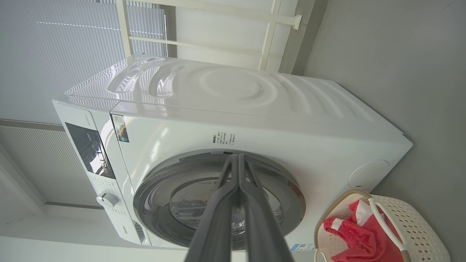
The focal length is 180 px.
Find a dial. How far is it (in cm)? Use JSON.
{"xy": [106, 199], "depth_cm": 51.3}
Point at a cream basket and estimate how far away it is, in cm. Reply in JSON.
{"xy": [414, 233], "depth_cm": 32.7}
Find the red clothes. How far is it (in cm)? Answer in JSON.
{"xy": [355, 237], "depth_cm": 45.3}
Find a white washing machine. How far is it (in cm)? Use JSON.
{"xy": [254, 119], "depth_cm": 41.3}
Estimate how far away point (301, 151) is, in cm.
42.8
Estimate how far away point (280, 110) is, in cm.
46.4
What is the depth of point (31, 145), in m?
1.538
